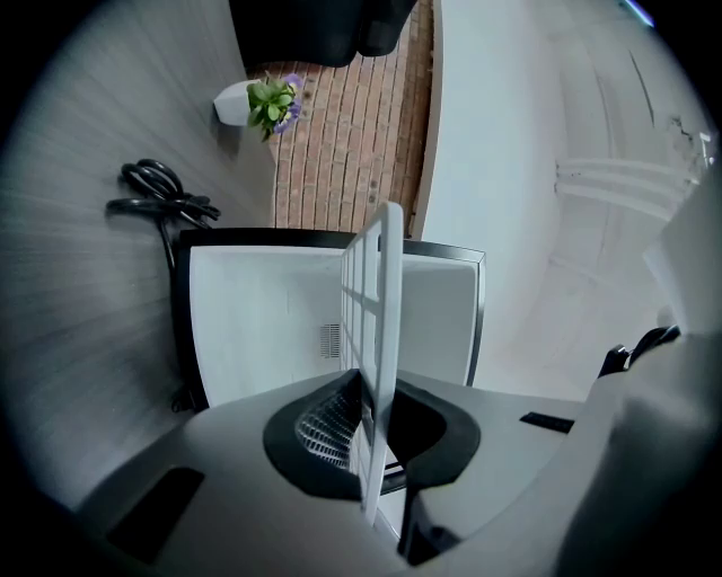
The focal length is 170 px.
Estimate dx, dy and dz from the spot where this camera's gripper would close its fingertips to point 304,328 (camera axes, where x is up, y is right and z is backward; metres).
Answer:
(-0.044, -0.145, -0.281)

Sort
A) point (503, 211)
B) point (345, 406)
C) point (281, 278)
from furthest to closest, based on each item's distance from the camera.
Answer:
point (503, 211) → point (281, 278) → point (345, 406)

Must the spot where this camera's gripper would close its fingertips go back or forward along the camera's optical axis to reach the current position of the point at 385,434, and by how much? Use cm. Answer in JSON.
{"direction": "back", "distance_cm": 3.1}

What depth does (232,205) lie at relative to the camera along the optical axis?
0.980 feet

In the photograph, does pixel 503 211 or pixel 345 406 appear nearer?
pixel 345 406

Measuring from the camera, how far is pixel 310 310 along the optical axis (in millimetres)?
392

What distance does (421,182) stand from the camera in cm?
70.2

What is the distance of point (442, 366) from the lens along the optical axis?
307 mm

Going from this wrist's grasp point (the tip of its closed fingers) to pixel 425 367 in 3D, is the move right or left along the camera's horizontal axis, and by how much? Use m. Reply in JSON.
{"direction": "right", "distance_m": 0.139}

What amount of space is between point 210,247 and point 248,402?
18.0 centimetres

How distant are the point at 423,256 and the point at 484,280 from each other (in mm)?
137

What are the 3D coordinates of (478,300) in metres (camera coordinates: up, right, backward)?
(-0.021, 0.199, -0.255)

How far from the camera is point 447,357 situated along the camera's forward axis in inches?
11.73

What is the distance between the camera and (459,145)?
57.2cm

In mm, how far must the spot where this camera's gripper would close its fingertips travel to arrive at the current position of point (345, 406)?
33

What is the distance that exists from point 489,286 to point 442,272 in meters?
0.930

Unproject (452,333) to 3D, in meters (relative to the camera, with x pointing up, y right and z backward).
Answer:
(-0.085, 0.171, -0.290)

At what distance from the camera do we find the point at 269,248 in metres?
0.173

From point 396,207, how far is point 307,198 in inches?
28.20

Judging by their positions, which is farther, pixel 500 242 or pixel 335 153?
pixel 500 242

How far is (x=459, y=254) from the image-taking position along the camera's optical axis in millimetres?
244

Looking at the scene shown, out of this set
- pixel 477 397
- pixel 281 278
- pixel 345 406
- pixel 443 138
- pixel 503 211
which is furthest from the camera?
pixel 503 211

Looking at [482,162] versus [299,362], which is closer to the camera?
[299,362]

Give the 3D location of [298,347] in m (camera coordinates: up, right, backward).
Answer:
(-0.147, -0.154, -0.390)

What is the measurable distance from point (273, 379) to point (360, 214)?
71.5cm

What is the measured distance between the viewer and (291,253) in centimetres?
18.0

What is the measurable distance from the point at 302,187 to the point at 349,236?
0.606m
